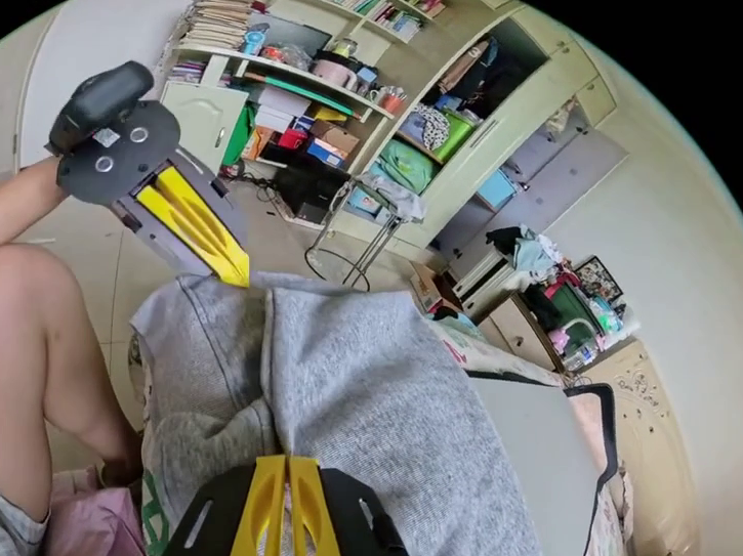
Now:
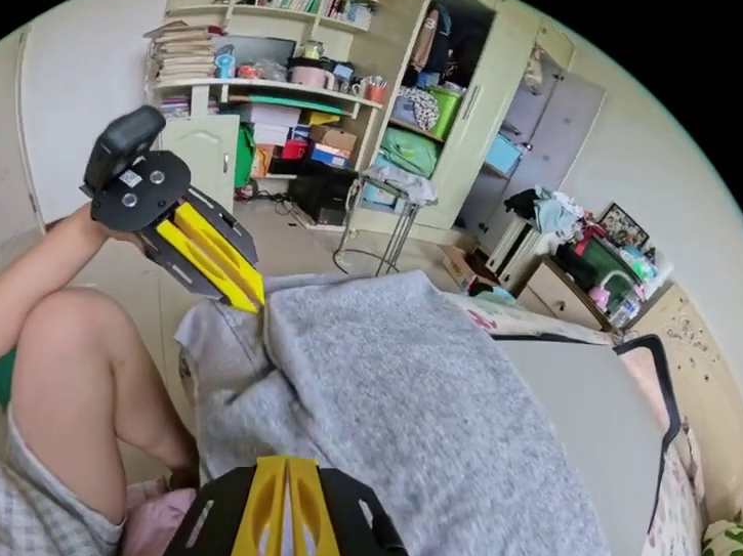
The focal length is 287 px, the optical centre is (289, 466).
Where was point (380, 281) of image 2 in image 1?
[375, 299]
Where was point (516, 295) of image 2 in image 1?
[476, 324]
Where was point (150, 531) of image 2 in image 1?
[78, 534]
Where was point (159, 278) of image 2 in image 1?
[123, 241]
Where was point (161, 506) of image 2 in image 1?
[91, 505]
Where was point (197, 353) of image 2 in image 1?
[155, 345]
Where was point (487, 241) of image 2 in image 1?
[458, 266]
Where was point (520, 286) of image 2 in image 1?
[481, 315]
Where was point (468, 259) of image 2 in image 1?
[437, 280]
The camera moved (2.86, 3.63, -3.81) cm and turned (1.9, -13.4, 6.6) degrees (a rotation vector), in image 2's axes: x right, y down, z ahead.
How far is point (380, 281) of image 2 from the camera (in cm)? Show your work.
Same point in image 1: (375, 299)
Lens distortion: too large to triangulate
Depth ≈ 30.8 cm
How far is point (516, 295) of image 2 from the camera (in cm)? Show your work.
Same point in image 1: (476, 324)
Lens distortion: too large to triangulate
Depth ≈ 129.2 cm
